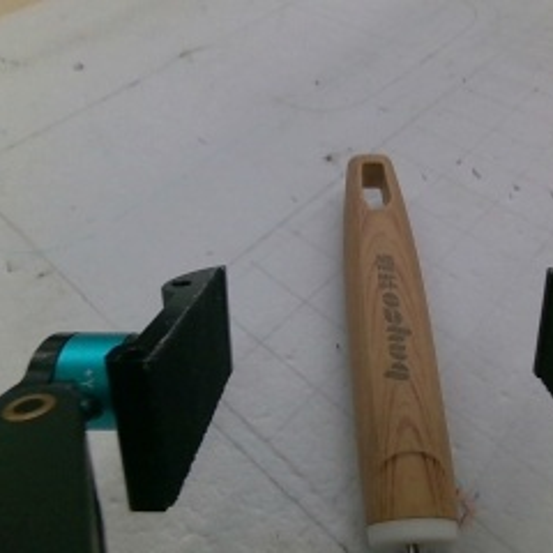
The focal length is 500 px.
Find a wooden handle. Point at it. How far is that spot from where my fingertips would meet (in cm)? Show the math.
Where the fingertips would meet: pixel (379, 309), depth ≈ 11.4 cm
Wooden handle: pixel (402, 432), depth ≈ 11.8 cm
Forward = object depth - fingertip depth = 11.8 - 11.4 = 0.4 cm
Right of the fingertips ≈ 0.6 cm
Down from the fingertips ≈ 2.9 cm
Distance = sqrt(forward^2 + right^2 + down^2) = sqrt(0.4^2 + 0.6^2 + 2.9^2) = 3.0 cm
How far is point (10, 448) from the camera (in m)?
0.057
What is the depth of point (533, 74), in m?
0.244
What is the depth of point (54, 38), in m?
0.284
